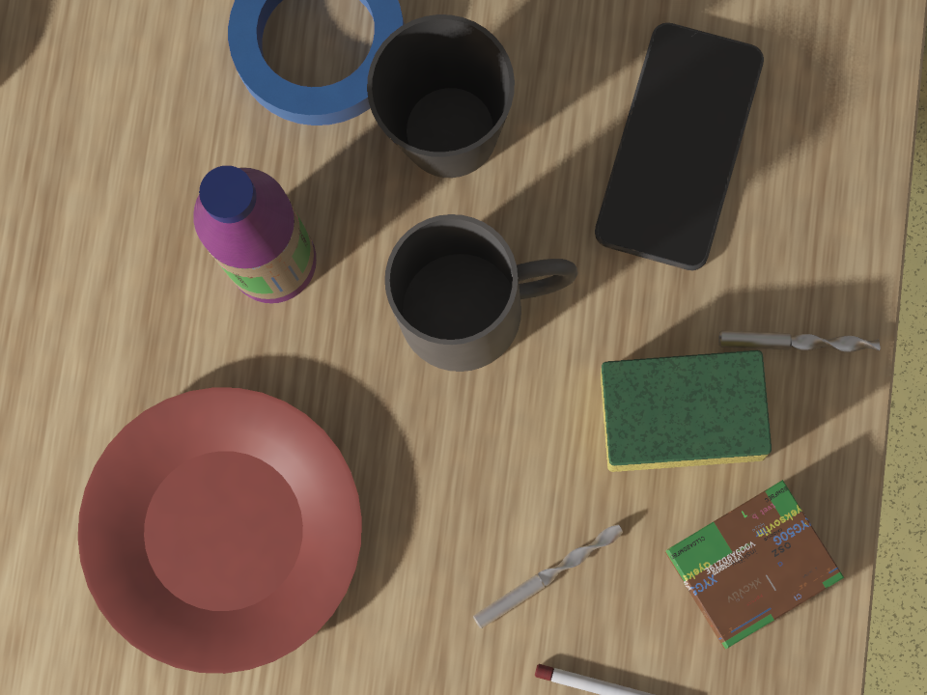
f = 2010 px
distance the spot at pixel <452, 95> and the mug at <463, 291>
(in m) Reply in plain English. distance from the spot at pixel <452, 95> to the mug at <463, 291> is roughly 0.13 meters
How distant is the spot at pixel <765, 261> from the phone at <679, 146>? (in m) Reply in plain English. The phone at <679, 146> and the spot at pixel <765, 261> are 0.09 meters apart.
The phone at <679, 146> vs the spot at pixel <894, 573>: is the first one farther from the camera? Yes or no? No
